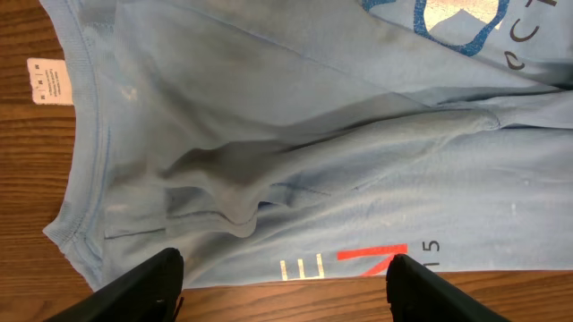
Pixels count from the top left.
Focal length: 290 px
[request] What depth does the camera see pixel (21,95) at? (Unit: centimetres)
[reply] ~17.5 centimetres.
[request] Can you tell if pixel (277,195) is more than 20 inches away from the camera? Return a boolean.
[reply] False
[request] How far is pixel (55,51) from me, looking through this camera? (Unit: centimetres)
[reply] ~16.7 centimetres.
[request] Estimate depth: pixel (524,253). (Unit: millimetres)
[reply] ~243 millimetres.
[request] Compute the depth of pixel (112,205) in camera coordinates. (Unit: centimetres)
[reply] ~20.1 centimetres.
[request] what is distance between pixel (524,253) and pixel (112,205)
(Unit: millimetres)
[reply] ~329 millimetres.
